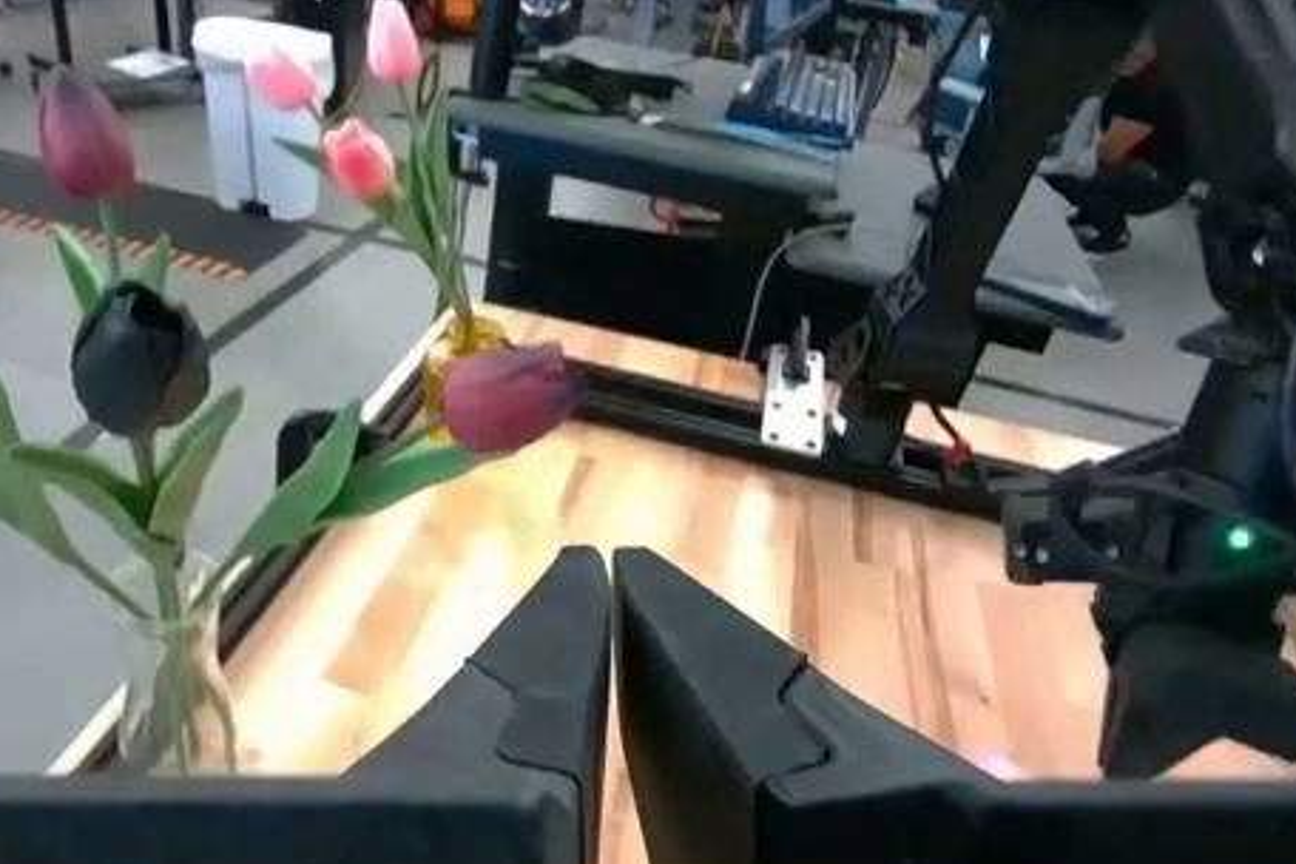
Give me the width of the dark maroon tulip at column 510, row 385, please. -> 0.04 meters
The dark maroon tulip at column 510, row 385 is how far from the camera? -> 0.28 meters
